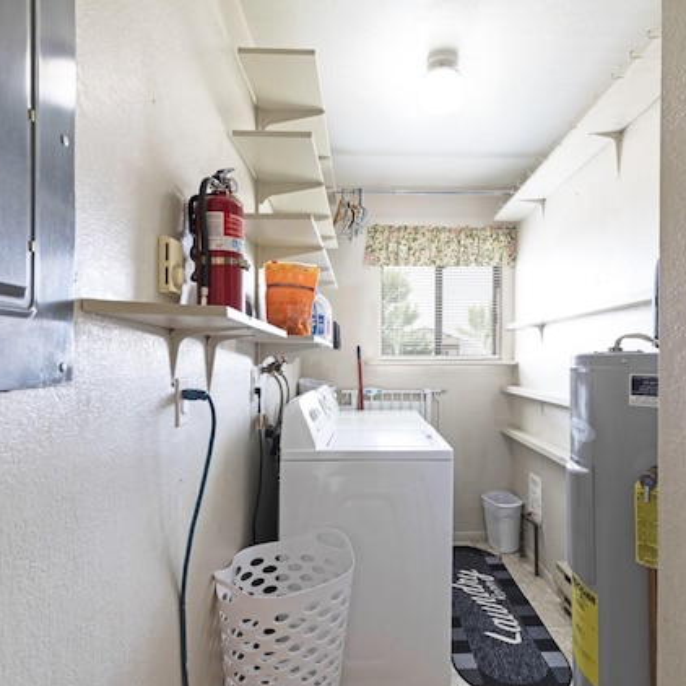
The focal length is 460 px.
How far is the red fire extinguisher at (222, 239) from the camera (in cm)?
103.7
